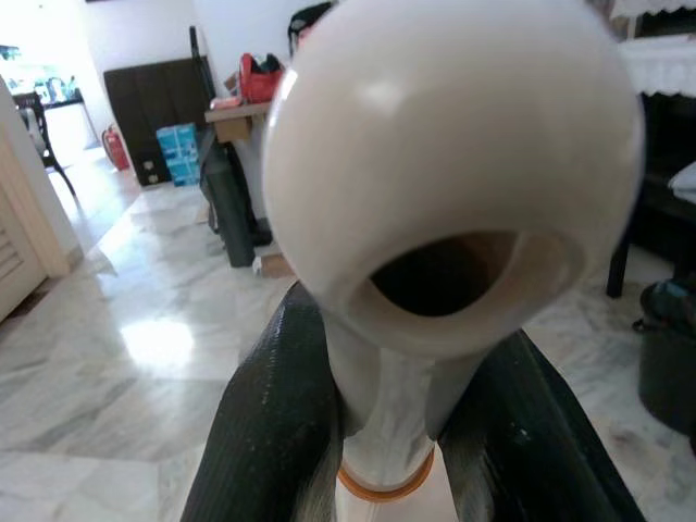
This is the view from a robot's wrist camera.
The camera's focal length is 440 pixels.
depth of the surface at <527, 47>
Round it.
=> 2 inches
Please report the distance between the lens and the surface at <476, 172>. Round it.
=> 2 inches
the camera and the surface at <415, 396> less than 4 inches apart? (yes/no)
=> yes
How far does the surface at <535, 84> lie from the point of view of this shot? Round it.
=> 2 inches
From this vantage point, how far off is the surface at <409, 420>? Round it.
=> 3 inches
distance camera the surface at <463, 406>
Round it.
=> 3 inches
